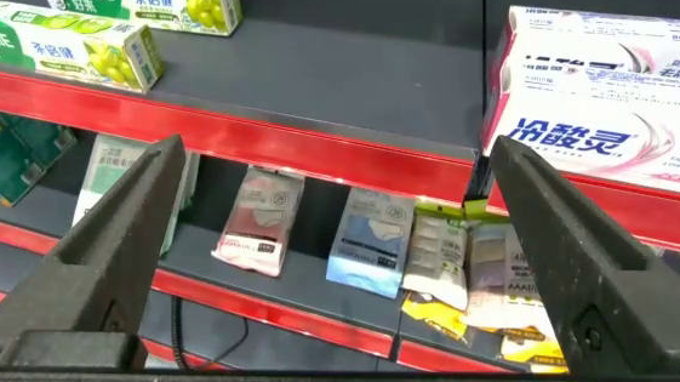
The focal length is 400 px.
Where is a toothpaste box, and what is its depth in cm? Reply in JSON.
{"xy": [367, 258], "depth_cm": 64.6}
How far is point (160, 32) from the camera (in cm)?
42.0
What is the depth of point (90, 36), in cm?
31.8
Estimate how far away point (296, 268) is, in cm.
68.7
